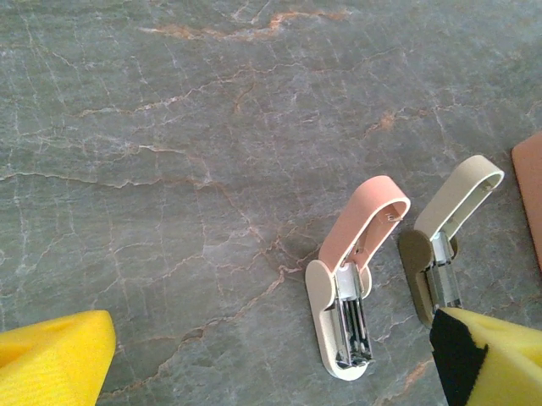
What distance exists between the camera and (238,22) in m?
0.23

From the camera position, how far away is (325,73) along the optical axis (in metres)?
0.25

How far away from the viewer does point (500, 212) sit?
0.932 feet

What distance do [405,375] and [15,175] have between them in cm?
23.6

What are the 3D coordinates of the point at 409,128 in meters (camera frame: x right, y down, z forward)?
(0.116, -0.061, 0.269)

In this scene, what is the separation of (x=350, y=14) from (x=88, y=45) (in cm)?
21.1

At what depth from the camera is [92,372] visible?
0.09 metres

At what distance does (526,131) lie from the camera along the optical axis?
1.117 feet

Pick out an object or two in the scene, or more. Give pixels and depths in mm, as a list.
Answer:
- pale pink stapler (351, 288): 180 mm
- salmon-pink tray (529, 190): 294 mm
- beige stapler (445, 245): 212 mm

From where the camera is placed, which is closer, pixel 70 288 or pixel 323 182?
pixel 70 288

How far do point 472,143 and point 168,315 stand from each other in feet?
0.95

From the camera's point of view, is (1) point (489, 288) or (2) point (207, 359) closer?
(2) point (207, 359)

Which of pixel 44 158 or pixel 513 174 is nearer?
pixel 44 158

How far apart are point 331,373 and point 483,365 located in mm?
123

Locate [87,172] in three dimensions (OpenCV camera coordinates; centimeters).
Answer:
(-8.9, -1.6, 16.4)

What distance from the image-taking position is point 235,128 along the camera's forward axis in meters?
0.20

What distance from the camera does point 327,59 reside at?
10.08 inches

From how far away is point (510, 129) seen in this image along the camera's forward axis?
33.0 centimetres
